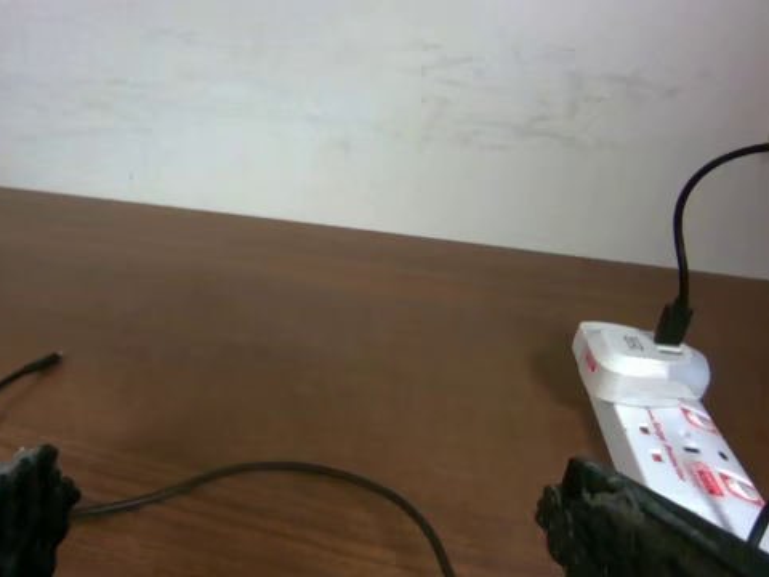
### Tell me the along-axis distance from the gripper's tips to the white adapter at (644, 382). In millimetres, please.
200 mm or so.

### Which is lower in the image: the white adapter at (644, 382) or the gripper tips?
In the image, the gripper tips appear lower than the white adapter at (644, 382).

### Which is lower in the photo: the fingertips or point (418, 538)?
Point (418, 538) is lower in the photo.

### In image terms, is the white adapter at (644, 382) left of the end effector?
Nope.

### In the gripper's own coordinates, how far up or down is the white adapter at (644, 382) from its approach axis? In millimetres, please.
The gripper should go 118 mm down.

